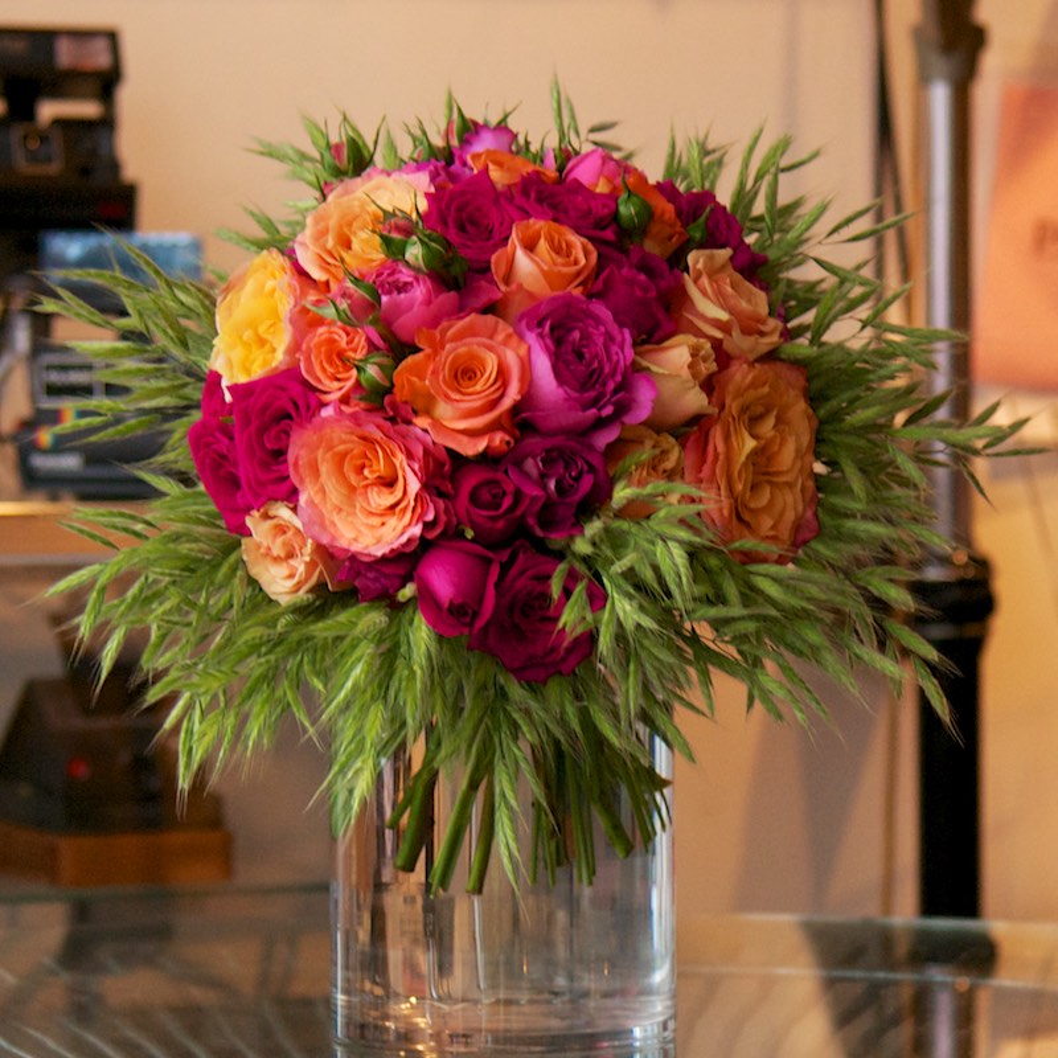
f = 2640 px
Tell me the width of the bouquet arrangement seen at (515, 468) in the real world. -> 394 millimeters
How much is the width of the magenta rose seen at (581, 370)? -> 64 millimeters
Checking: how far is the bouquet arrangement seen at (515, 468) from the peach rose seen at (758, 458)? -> 109 millimeters
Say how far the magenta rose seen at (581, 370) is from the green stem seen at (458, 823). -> 212 millimeters
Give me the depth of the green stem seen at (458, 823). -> 1148 millimeters
